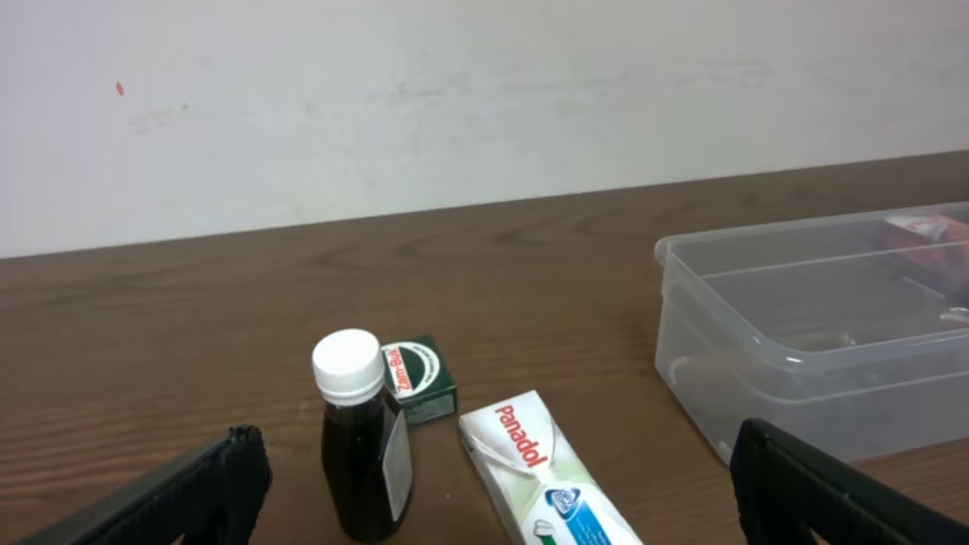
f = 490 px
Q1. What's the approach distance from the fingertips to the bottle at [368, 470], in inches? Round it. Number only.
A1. 4

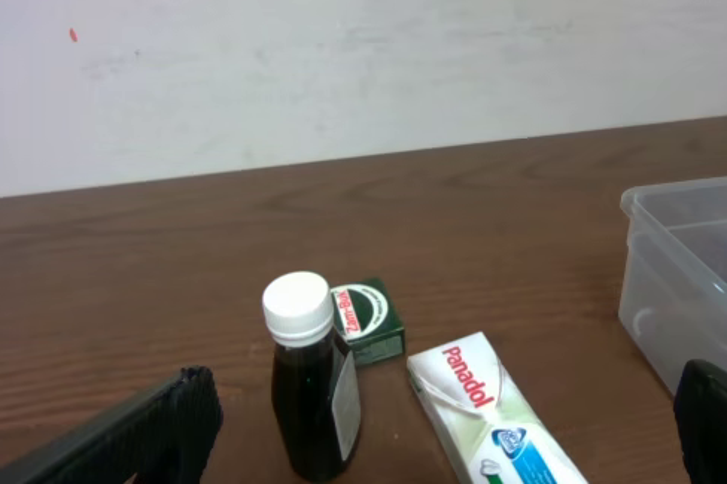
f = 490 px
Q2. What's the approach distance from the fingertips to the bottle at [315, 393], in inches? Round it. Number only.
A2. 4

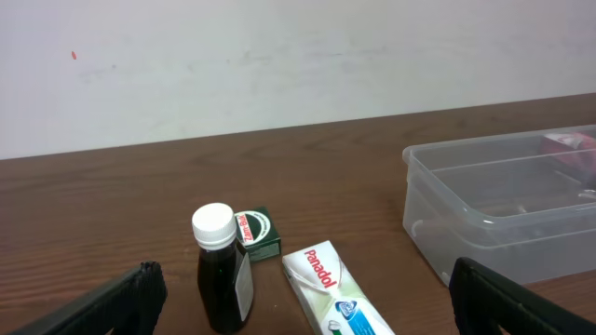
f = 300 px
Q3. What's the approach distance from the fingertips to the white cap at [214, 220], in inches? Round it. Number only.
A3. 4

